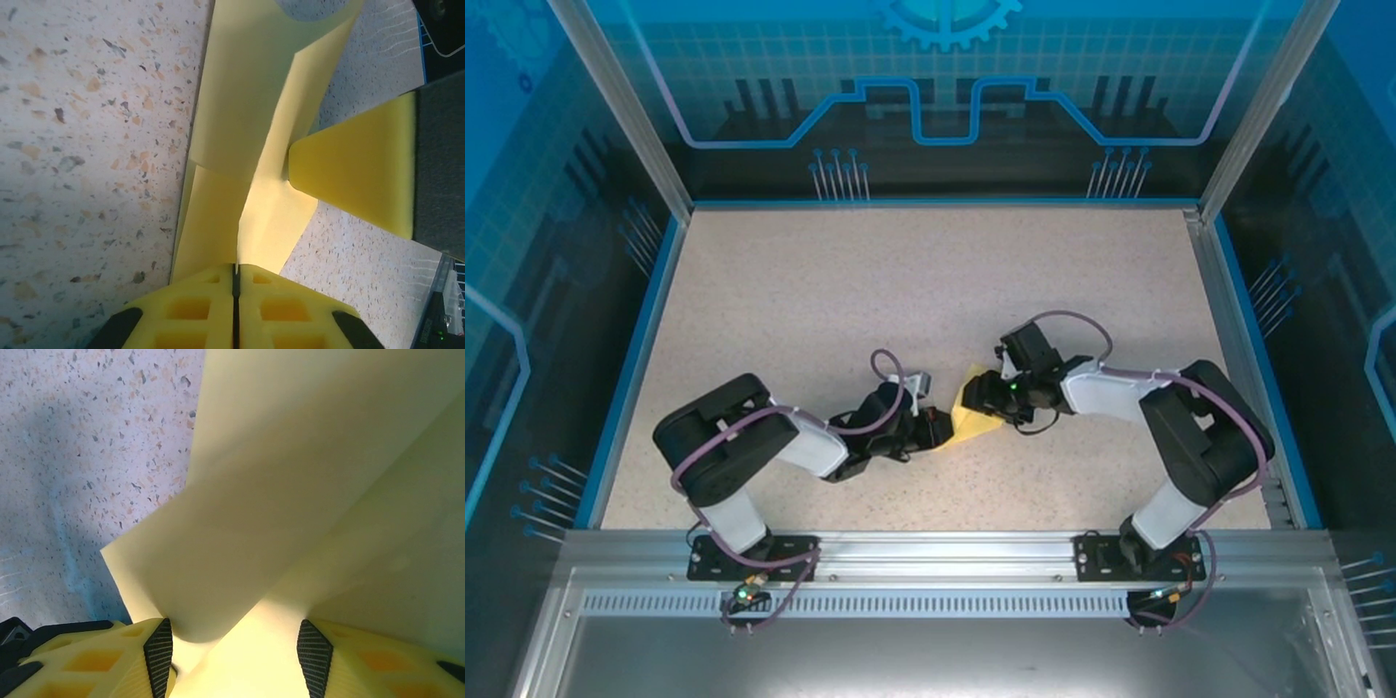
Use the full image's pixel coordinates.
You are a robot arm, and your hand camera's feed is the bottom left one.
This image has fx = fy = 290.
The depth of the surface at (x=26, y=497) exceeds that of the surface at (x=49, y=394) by 58 mm.
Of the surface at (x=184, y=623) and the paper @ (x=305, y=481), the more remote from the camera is the surface at (x=184, y=623).
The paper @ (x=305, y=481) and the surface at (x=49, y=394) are 147 mm apart.
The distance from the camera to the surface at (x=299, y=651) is 97 mm.
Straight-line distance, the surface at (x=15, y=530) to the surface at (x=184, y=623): 212 mm.
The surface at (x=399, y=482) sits 66 mm from the camera.
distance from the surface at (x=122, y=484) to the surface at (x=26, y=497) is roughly 124 mm
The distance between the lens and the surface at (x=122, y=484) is 130 mm.
